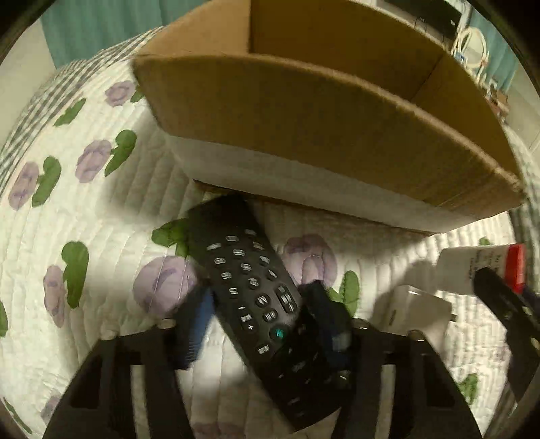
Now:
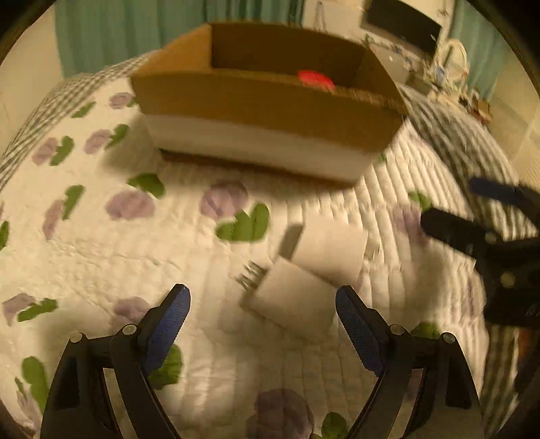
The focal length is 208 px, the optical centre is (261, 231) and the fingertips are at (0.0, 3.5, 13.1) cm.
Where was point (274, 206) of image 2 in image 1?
[363, 270]
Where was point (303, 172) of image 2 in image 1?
[385, 222]
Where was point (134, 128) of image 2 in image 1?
[143, 136]
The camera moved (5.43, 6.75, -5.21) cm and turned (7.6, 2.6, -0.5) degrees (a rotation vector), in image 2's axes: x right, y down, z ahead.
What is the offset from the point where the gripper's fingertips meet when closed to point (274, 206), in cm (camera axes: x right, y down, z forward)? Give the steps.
In image 1: (363, 270)
Lens distortion: noticeable, but triangulation still works here
Without the rotation = (363, 270) rotated by (-7.6, -2.6, 0.5) degrees = (354, 299)
Shift in y = 299 - 206 = 93 px
Pixels from centre = 299 - 231 = 68 px
Depth = (focal length × move down - pixels from centre × move ahead) / shift = (208 × 6.75 - 68 × (-5.21)) / 93 = (1404 - (-354.28)) / 93 = 1758.28 / 93 = 18.9 cm
Right of the camera = (x - centre x) × depth / focal length = (274 - 261) × 18.9 / 208 = 1.2 cm
Down from the camera = (y - centre y) × depth / focal length = (206 - 231) × 18.9 / 208 = -2.3 cm
From the fingertips = (right, down, depth) - fingertips = (1.2, -2.3, 18.9) - (0.0, 3.5, 13.1) = (1.2, -5.8, 5.8) cm
Is that point where the fingertips would close? no
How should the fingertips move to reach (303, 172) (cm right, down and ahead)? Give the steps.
In image 1: (385, 222)
Lens distortion: noticeable, but triangulation still works here
Without the rotation = (385, 222) rotated by (-7.6, -2.6, 0.5) degrees = (373, 251)
Shift in y = 251 - 172 = 79 px
Pixels from centre = 251 - 231 = 20 px
Depth = (focal length × move down - pixels from centre × move ahead) / shift = (208 × 6.75 - 20 × (-5.21)) / 79 = (1404 - (-104.2)) / 79 = 1508.2 / 79 = 19.1 cm
Right of the camera ≈ 4.0 cm
Down from the camera ≈ -5.6 cm
From the fingertips = (right, down, depth) - fingertips = (4.0, -5.6, 19.1) - (0.0, 3.5, 13.1) = (4.0, -9.1, 6.0) cm
Is that point where the fingertips would close? no
